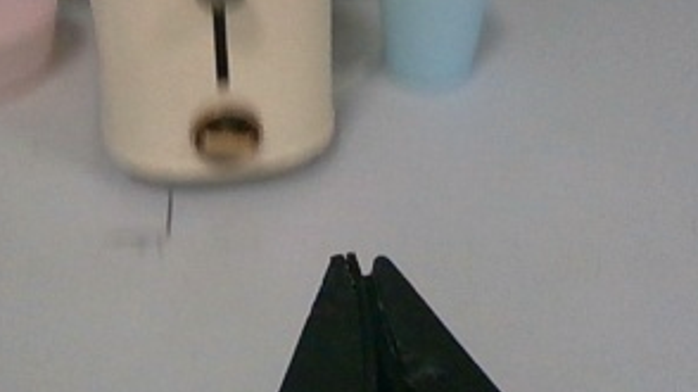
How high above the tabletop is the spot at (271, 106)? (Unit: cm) 5.8
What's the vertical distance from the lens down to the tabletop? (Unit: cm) 32.6
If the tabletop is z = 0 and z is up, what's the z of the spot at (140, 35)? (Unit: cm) 10.3
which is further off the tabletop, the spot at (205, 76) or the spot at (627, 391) spot at (205, 76)
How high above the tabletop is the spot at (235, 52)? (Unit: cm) 9.3
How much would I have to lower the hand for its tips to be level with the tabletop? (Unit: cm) 25.6
